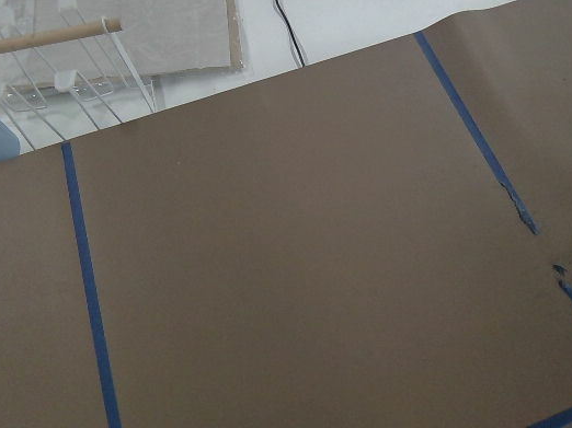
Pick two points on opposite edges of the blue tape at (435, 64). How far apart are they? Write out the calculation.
Real size ~ 25.2 cm
Edge pixels: (417, 33), (535, 233)
Size in the image = sqrt((535 - 417)**2 + (233 - 33)**2) = 232 px
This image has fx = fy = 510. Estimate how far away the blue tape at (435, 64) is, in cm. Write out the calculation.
Distance from the camera = focal length * real size / size in the image = 510 * 25.2 / 232 = 55.4 cm
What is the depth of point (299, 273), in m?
0.470
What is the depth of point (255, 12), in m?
0.733
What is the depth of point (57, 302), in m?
0.463
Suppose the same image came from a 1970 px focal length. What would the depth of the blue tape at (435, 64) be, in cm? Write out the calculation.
Distance from the camera = focal length * real size / size in the image = 1970 * 25.2 / 232 = 214.0 cm
